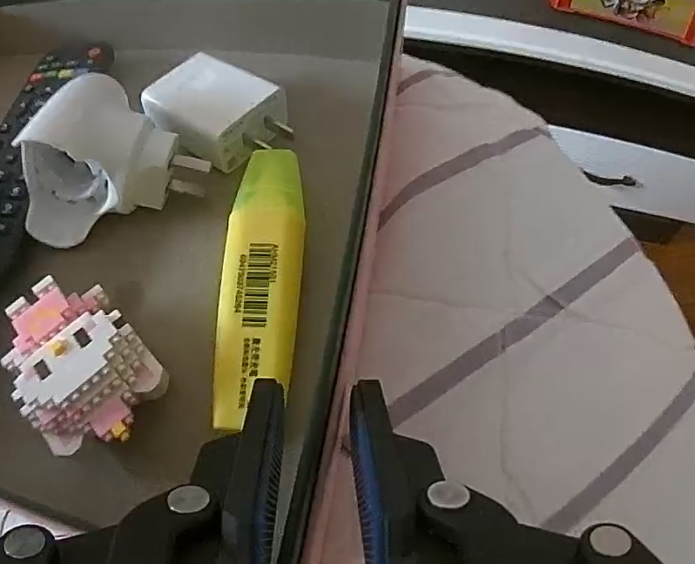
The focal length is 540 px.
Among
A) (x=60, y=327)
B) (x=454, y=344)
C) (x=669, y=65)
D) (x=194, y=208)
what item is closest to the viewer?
(x=60, y=327)

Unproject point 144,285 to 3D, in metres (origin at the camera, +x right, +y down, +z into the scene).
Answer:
(-0.071, 0.002, 0.179)

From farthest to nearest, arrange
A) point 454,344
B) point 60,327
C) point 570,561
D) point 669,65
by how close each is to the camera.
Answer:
1. point 669,65
2. point 454,344
3. point 60,327
4. point 570,561

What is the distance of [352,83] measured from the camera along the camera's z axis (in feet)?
0.778

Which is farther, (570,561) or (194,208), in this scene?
(194,208)

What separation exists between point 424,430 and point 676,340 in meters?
0.104

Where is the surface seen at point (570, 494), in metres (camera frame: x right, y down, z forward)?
(0.069, 0.065, 0.145)

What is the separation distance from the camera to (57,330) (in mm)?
147

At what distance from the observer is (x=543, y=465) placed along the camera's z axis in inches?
5.93

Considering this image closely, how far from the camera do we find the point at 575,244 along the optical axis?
194 mm

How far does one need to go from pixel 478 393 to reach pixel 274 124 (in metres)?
0.127

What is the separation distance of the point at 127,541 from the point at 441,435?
0.110 metres

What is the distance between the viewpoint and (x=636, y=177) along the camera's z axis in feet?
3.079

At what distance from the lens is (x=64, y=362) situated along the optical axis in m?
0.136

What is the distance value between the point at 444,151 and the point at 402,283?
0.218 ft

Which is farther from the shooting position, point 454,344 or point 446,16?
point 446,16

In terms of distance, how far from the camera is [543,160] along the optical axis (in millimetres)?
217

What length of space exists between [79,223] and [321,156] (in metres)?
0.099

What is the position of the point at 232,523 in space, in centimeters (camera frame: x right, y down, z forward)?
(-1.6, 3.5, 7.2)

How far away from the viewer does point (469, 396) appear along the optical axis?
0.534ft

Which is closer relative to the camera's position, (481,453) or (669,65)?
(481,453)

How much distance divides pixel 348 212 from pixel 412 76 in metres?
0.095

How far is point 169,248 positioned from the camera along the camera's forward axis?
187 millimetres
